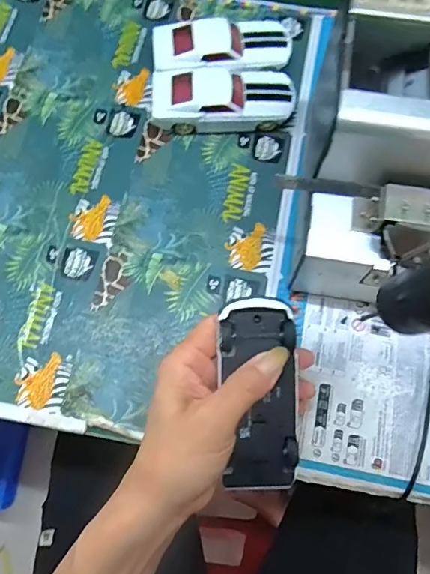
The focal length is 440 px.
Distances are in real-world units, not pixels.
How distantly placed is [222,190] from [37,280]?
7.05 inches

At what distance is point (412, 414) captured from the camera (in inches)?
13.36

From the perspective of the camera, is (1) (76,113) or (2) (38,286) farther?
(1) (76,113)

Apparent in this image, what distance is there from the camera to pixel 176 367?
0.926 feet

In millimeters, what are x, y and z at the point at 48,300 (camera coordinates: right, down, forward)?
(-140, 12, 372)

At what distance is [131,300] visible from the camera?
371mm

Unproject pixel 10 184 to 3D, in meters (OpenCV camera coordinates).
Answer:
(-0.187, -0.094, 0.404)

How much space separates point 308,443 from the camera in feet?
1.095

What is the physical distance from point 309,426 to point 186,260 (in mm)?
167

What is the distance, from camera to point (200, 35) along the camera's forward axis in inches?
15.99

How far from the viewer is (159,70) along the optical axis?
1.330 feet

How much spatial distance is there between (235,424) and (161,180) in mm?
235

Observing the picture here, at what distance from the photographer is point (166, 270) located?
37.7 centimetres

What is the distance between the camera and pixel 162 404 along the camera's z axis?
26.9cm

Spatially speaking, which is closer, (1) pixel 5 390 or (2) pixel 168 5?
(1) pixel 5 390

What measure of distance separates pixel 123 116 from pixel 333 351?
0.961 ft

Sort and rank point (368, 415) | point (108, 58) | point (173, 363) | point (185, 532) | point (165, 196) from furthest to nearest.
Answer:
1. point (185, 532)
2. point (108, 58)
3. point (165, 196)
4. point (368, 415)
5. point (173, 363)

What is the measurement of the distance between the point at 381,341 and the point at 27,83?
0.412 m

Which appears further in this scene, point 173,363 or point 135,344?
point 135,344

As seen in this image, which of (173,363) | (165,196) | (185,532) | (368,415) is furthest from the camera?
(185,532)

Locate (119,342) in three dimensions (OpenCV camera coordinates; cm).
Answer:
(-7.8, 4.5, 35.9)

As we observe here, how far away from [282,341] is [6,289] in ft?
0.784

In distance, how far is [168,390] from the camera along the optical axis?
273 mm
